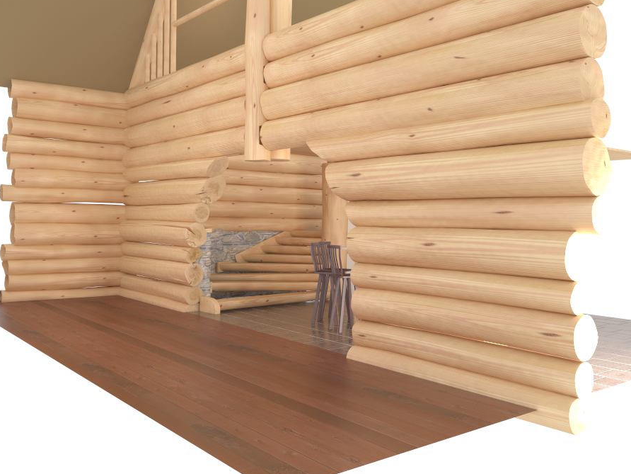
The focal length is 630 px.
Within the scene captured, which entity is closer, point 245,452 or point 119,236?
point 245,452

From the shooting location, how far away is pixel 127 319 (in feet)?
34.3

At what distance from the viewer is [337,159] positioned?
8.22 metres

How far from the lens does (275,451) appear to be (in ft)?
15.2

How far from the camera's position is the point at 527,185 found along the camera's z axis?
592 cm

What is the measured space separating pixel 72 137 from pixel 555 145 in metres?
10.3

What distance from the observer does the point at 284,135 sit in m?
8.94

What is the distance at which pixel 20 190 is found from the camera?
487 inches

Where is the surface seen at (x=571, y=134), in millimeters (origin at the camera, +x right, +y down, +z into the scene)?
(2309, -926, 5678)

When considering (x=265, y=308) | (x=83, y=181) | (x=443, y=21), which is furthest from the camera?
(x=83, y=181)

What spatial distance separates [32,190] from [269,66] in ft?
20.1

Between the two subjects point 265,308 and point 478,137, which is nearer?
point 478,137

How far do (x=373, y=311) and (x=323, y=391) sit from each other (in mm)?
1533

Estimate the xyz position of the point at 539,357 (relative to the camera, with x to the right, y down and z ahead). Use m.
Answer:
(2.10, 1.13, 5.93)

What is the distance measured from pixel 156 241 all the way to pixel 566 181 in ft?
28.3

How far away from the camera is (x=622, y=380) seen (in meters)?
6.90

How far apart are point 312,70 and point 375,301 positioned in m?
3.35

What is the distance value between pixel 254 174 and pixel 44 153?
428 cm

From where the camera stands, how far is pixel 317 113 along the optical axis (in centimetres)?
843

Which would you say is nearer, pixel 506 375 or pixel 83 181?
pixel 506 375

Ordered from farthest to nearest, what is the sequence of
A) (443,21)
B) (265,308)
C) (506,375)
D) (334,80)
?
(265,308), (334,80), (443,21), (506,375)

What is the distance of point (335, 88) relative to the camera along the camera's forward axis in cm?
807

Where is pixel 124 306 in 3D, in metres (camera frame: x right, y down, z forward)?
(-3.65, 1.32, 11.95)
